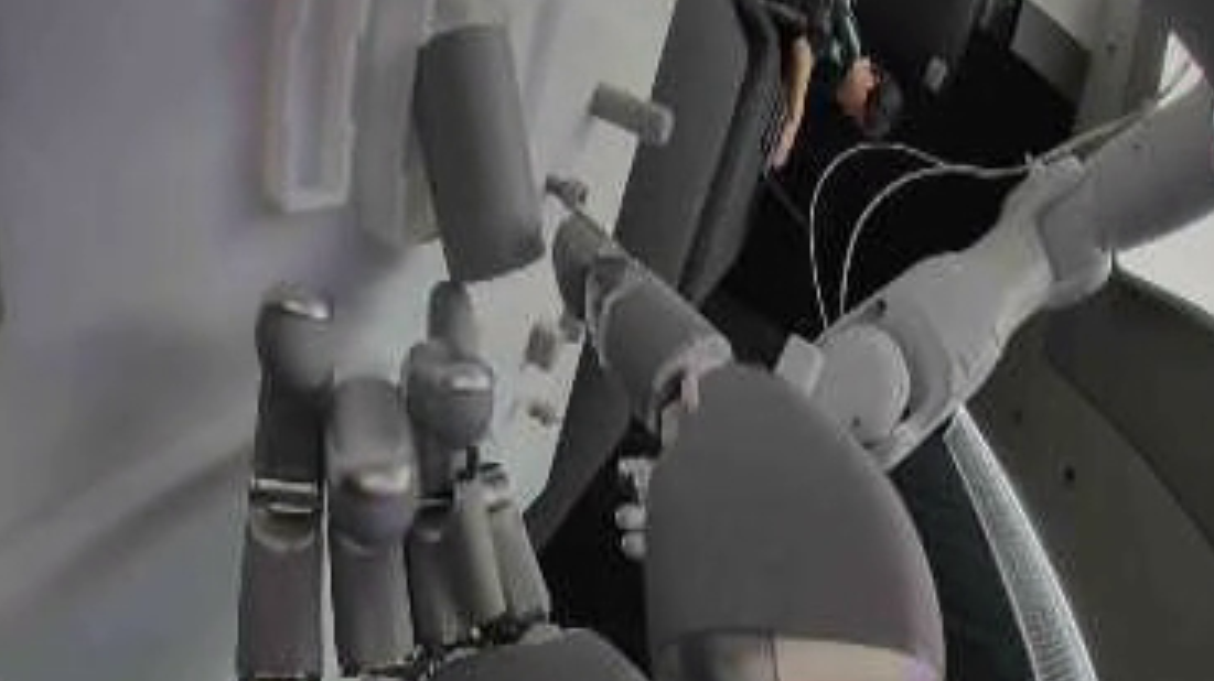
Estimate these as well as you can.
Not the length, the width: how wide is the grey bar at 481,150? Give it in centimetres. A rough figure will do. 3
What is the distance between the camera and the grey bar at 481,150? Give it in centimetres. A rough figure will do. 11
